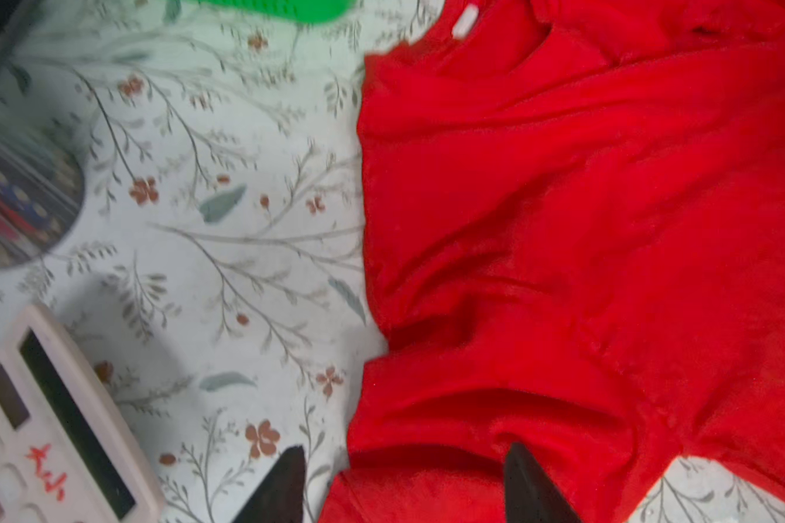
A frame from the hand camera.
Assess: does a 29 centimeters forward motion of the gripper leave the fingertips short of the red cloth @ 665,173? True or false? -> False.
Seen from the wrist camera, is moving the pink calculator @ 6,497 toward the red cloth @ 665,173 a move to the right or to the left? -> Right.
The red cloth @ 665,173 won't move. To reach it, does the pink calculator @ 6,497 go up or down in the image? -> Up.
In comparison to the pink calculator @ 6,497, how is the red cloth @ 665,173 placed relative to the camera: closer or farther? -> Farther.
